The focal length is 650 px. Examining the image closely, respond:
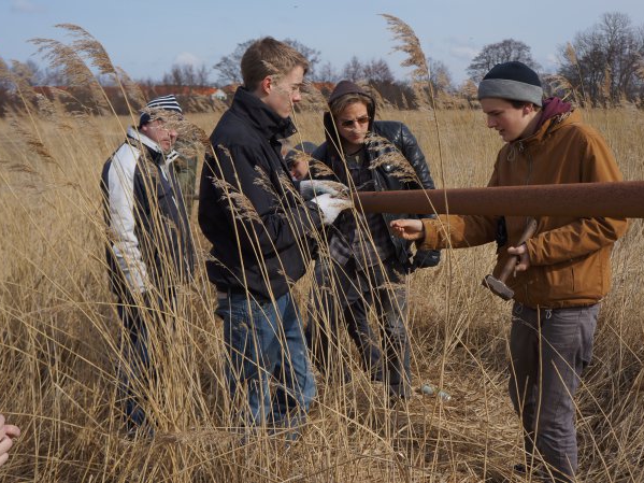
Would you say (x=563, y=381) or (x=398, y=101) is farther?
(x=398, y=101)

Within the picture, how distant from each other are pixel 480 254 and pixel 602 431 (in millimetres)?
1755

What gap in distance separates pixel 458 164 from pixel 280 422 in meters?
4.44

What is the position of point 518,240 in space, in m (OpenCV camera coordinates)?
(0.71, 0.00, 2.31)

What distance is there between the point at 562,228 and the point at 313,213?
89 centimetres

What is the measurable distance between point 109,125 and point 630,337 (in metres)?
11.1

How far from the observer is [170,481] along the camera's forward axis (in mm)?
2067

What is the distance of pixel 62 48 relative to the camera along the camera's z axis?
218cm

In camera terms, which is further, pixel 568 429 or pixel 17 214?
pixel 17 214

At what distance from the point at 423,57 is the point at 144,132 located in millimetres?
2231

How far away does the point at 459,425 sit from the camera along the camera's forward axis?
2.89 meters

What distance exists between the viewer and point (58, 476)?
8.20 ft

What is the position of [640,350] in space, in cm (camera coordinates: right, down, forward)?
(165, 56, 330)

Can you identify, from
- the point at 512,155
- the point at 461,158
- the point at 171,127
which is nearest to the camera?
the point at 171,127

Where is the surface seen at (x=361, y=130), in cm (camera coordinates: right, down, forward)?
(20, -56, 326)

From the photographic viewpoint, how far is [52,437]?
94.2 inches

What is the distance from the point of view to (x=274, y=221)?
239 cm

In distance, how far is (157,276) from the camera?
2.40m

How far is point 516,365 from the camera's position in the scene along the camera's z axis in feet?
8.07

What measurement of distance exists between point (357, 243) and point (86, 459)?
61.5 inches

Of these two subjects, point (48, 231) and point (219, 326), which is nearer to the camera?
point (219, 326)

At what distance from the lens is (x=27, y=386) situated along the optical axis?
309 cm

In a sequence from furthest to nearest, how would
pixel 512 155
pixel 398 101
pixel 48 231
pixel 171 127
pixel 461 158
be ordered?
pixel 398 101, pixel 461 158, pixel 48 231, pixel 512 155, pixel 171 127
